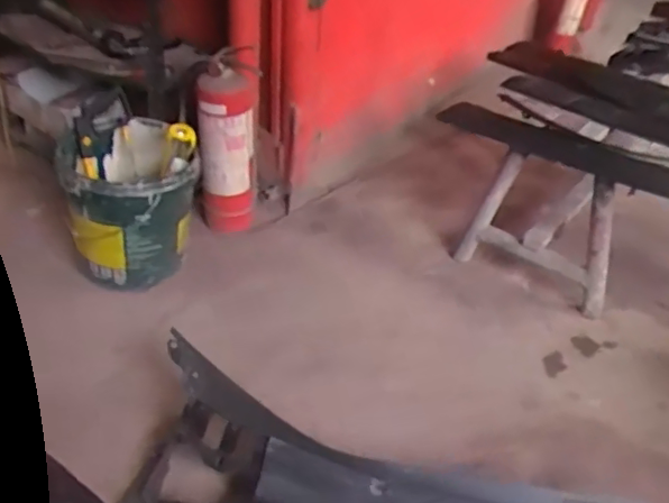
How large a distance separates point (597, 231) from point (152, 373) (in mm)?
1032

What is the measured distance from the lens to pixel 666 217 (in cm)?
189.6

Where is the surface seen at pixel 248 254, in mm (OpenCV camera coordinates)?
(-225, 7, 1693)

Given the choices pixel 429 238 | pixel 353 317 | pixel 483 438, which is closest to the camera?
pixel 483 438

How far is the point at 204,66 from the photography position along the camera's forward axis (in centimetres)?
157.3

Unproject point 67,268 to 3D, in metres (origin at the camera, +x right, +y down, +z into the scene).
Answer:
(-0.657, 0.043, 1.595)

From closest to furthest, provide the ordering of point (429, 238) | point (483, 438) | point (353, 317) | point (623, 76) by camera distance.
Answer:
point (483, 438)
point (353, 317)
point (429, 238)
point (623, 76)

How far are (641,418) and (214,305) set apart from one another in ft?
3.046

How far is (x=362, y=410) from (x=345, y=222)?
0.631m

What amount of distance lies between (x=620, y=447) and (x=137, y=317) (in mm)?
1039

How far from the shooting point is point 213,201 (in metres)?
1.722

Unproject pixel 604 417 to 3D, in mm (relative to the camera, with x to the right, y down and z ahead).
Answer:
(546, 335, 1309)

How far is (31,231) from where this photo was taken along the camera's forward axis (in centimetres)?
174.5

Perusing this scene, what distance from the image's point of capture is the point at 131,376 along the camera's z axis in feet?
4.236

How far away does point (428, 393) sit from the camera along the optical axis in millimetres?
1343

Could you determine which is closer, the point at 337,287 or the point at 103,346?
the point at 103,346

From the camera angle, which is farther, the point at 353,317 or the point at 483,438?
the point at 353,317

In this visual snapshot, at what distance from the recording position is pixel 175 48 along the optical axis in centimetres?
181.2

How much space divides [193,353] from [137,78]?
763 millimetres

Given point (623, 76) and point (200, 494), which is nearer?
point (200, 494)

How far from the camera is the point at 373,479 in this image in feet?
3.454

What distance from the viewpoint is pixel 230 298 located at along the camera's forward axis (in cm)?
150.3

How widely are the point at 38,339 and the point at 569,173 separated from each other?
1624 mm
